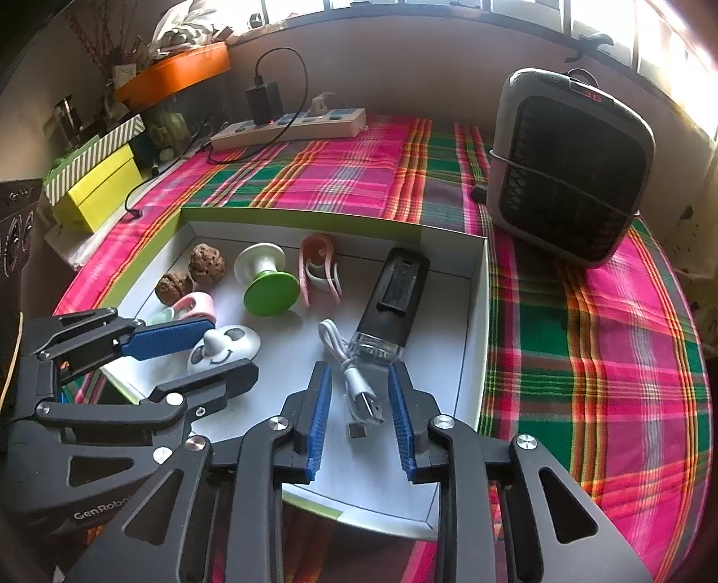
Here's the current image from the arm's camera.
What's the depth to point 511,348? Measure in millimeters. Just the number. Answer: 137
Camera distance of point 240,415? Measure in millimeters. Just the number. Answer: 126
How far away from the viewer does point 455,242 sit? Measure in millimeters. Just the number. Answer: 146
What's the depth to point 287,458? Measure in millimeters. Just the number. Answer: 66
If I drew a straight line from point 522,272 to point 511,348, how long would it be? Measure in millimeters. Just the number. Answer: 62
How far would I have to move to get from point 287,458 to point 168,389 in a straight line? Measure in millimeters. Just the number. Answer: 61
